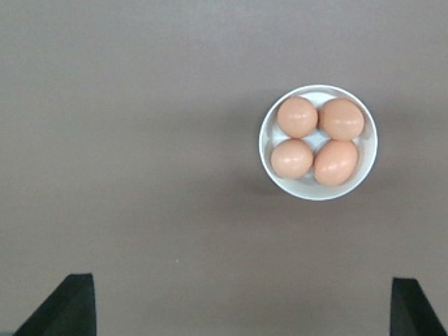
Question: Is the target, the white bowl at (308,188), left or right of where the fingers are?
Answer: From what I can see, right.

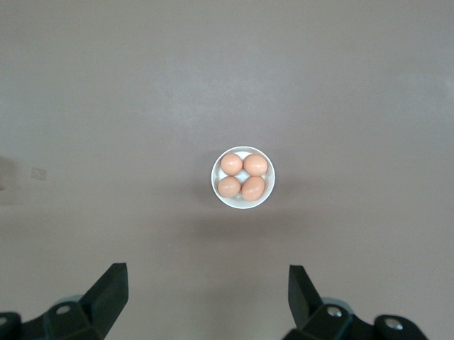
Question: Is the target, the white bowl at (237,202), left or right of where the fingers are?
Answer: From what I can see, right.

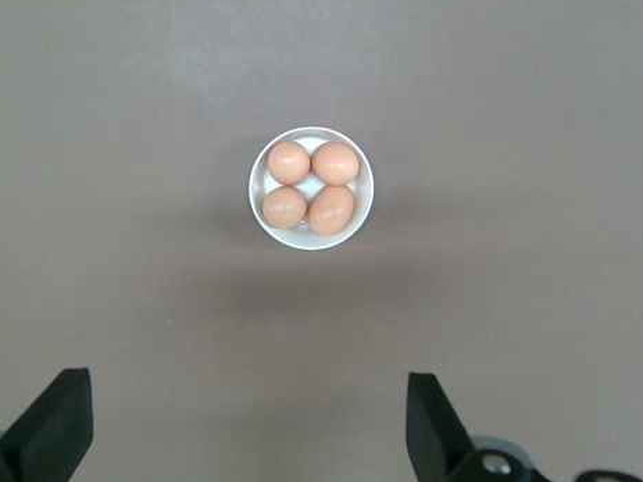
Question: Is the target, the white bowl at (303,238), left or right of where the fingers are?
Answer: From what I can see, right.

